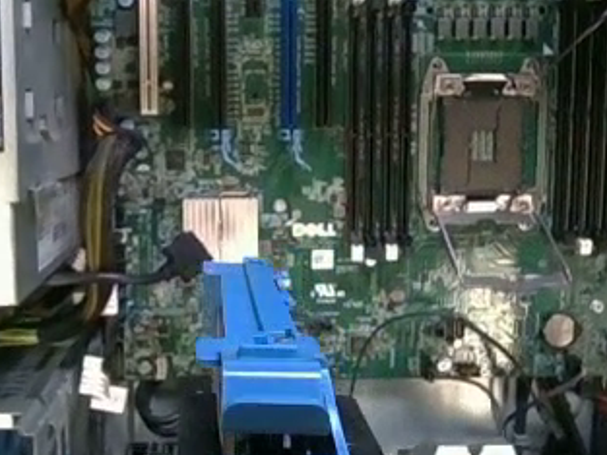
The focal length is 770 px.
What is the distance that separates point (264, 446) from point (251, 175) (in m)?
0.346

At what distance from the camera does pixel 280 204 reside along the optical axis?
46.4 centimetres

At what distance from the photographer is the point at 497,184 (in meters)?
0.477

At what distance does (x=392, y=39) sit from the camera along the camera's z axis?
45.6 centimetres

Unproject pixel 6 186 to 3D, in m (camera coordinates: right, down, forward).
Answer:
(-0.121, -0.017, 0.299)

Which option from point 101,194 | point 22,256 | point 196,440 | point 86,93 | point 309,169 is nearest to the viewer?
point 196,440

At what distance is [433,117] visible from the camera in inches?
18.41

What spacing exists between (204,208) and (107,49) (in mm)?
109

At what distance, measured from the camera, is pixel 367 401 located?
19.72 inches

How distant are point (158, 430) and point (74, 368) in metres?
0.082

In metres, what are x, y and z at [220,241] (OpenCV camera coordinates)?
(-0.050, 0.008, 0.451)

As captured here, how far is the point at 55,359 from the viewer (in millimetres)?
396

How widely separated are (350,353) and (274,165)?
126 mm

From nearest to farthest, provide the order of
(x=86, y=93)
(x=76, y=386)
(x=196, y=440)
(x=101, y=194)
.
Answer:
(x=196, y=440)
(x=101, y=194)
(x=76, y=386)
(x=86, y=93)

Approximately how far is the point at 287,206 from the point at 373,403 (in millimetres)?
142

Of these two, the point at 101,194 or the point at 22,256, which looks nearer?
the point at 22,256

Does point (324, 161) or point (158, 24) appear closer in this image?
point (158, 24)

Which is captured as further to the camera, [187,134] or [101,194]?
[187,134]

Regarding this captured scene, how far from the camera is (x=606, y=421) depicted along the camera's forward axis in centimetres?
50.8

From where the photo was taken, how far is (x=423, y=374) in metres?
0.489

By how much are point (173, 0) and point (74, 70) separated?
2.80 inches

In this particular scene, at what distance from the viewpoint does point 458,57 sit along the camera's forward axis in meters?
0.465

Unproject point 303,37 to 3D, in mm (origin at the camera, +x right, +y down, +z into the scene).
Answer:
(-1, -112, 452)
